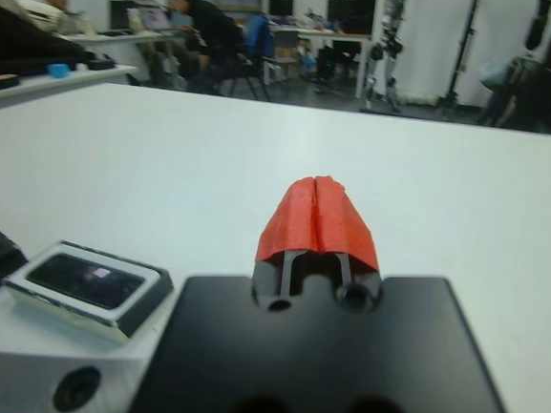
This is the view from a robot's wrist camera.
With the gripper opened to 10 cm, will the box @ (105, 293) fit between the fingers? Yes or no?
yes
